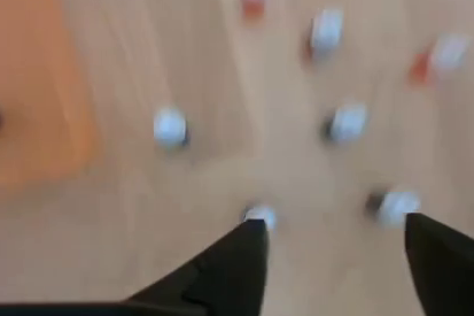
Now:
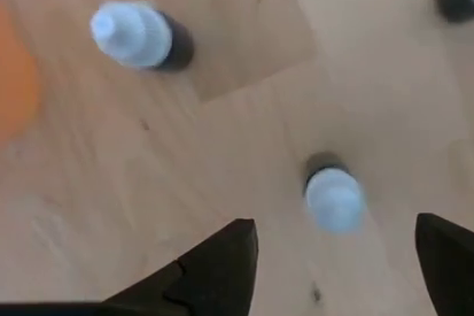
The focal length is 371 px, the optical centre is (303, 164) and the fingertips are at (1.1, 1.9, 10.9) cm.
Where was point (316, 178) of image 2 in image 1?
[249, 216]
